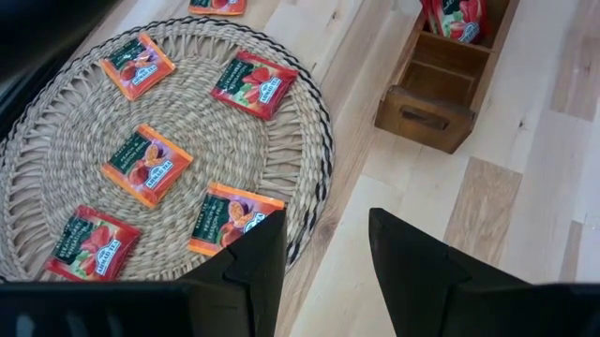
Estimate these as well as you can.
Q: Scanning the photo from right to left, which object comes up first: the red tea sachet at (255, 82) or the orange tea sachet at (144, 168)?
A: the red tea sachet
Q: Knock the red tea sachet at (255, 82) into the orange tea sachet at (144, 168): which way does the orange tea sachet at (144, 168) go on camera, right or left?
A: left
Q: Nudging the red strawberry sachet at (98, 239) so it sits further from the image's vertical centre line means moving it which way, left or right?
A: left
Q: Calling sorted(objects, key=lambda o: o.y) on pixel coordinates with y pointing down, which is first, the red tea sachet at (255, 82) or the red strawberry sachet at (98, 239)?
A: the red tea sachet
